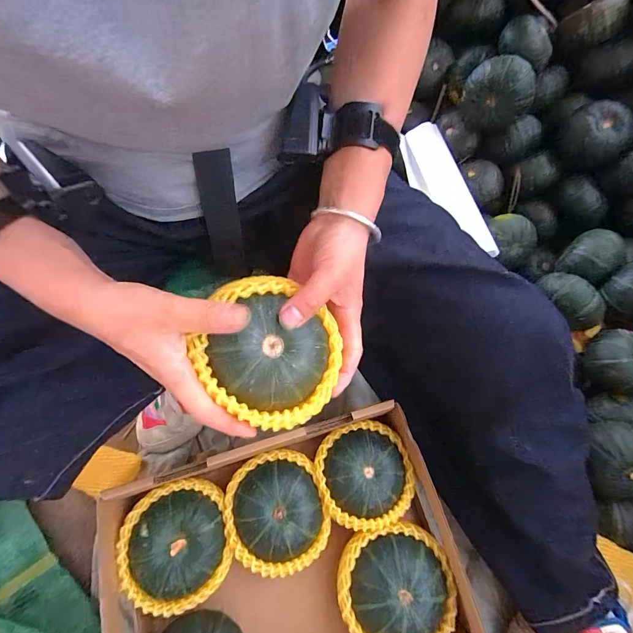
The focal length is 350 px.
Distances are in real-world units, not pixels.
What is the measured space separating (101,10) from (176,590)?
46.5 cm

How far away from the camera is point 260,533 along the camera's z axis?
37.6cm

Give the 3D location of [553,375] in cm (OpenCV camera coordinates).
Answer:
(20.5, 5.1, 29.9)

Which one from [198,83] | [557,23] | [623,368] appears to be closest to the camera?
[198,83]

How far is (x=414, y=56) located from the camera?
0.284 m

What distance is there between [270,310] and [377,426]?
24.1cm

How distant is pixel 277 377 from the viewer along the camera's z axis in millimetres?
264

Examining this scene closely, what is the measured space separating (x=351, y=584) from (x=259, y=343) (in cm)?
29.6

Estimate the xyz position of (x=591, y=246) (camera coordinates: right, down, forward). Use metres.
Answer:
(0.416, -0.106, 0.522)

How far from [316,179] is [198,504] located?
0.375 m

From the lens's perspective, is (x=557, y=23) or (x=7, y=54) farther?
(x=557, y=23)

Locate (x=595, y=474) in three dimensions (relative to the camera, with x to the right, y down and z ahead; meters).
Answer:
(0.343, 0.194, 0.428)

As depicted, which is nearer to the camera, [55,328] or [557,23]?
[55,328]

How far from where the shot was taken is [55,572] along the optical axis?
0.455 metres

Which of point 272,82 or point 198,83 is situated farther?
point 272,82

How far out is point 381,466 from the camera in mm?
404

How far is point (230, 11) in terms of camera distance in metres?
0.159

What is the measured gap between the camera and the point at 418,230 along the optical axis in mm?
350

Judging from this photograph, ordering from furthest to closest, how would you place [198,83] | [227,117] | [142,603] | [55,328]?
[142,603], [55,328], [227,117], [198,83]

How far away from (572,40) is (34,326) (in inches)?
34.20

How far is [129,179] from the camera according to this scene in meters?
0.301

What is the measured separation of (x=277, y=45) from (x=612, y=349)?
56.2cm

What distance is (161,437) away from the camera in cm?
52.4
